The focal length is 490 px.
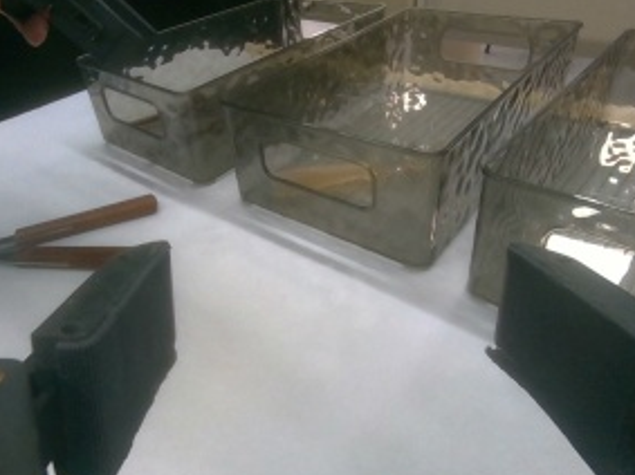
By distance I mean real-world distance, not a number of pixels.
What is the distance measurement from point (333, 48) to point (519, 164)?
0.198 m

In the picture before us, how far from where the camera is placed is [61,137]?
46.0 centimetres

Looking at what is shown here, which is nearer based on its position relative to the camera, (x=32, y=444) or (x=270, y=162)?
(x=32, y=444)

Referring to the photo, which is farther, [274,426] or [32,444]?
[274,426]

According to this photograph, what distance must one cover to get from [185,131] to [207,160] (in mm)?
29

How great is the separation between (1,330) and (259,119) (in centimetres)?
19.2

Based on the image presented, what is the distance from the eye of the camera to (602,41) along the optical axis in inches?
54.38

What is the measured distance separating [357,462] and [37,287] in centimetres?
22.0

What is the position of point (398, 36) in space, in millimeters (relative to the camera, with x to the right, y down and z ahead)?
(78, -195, 476)

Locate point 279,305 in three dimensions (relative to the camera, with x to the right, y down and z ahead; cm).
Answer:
(-2.2, 3.8, 27.1)

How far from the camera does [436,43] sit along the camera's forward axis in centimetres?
47.4

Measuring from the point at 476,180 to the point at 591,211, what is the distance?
103 mm

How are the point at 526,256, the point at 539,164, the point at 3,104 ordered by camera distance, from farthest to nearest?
the point at 3,104
the point at 539,164
the point at 526,256

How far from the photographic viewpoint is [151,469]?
198 millimetres

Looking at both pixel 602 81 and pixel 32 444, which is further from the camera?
pixel 602 81

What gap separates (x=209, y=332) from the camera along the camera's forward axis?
25.7cm

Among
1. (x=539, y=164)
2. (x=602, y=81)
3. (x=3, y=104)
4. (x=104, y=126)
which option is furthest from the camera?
(x=3, y=104)

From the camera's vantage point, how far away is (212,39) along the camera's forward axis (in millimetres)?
509

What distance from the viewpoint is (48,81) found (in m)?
1.062

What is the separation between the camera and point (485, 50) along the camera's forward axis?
453mm

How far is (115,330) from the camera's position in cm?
6.7

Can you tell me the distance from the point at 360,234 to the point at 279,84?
13.5cm

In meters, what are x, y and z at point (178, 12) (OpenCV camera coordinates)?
(-0.379, -0.614, 1.304)
